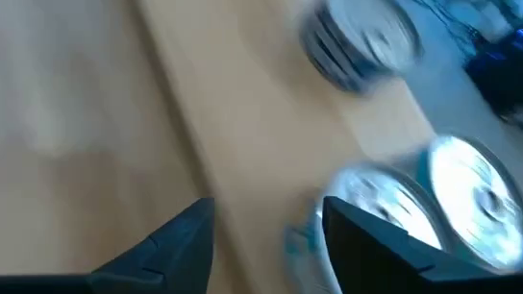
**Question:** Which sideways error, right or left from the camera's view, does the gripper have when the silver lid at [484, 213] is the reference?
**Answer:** left

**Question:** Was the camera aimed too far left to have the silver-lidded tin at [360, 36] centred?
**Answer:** yes

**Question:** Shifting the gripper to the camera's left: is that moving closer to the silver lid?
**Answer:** no

